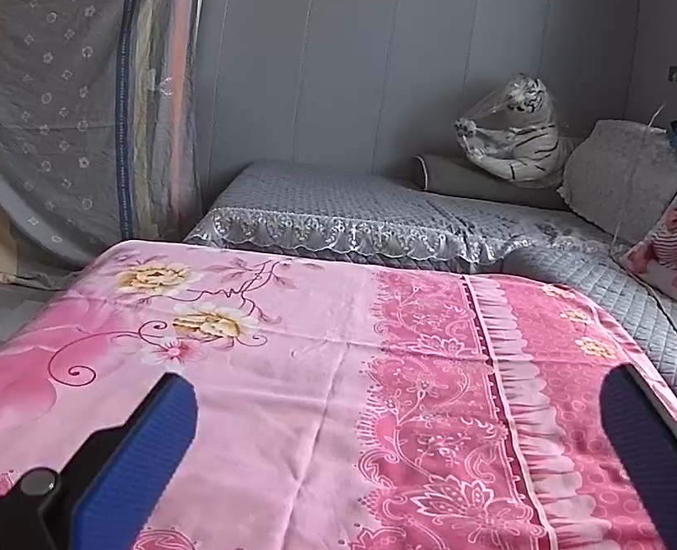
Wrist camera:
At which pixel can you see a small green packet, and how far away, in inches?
Not in view
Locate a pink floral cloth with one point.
(316, 415)
